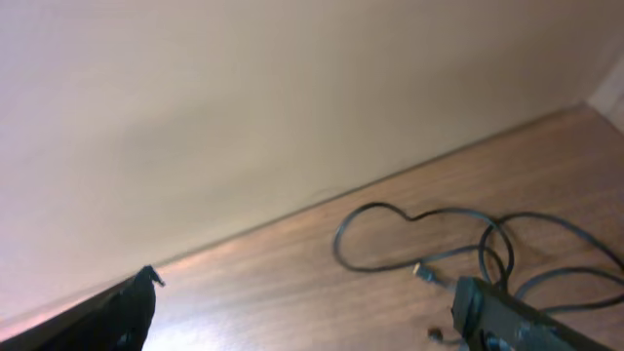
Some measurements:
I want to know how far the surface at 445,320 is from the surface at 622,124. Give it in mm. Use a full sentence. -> Measured point to point, the surface at 445,320 and the surface at 622,124 are 349 mm apart.
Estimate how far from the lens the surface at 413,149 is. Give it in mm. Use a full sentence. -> The surface at 413,149 is at a depth of 439 mm.
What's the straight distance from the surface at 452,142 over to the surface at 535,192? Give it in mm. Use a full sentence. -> The surface at 452,142 and the surface at 535,192 are 122 mm apart.
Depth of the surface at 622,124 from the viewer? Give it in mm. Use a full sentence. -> The surface at 622,124 has a depth from the camera of 413 mm.
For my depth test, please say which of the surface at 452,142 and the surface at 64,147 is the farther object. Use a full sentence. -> Seen from the camera, of the surface at 452,142 and the surface at 64,147 the further one is the surface at 452,142.
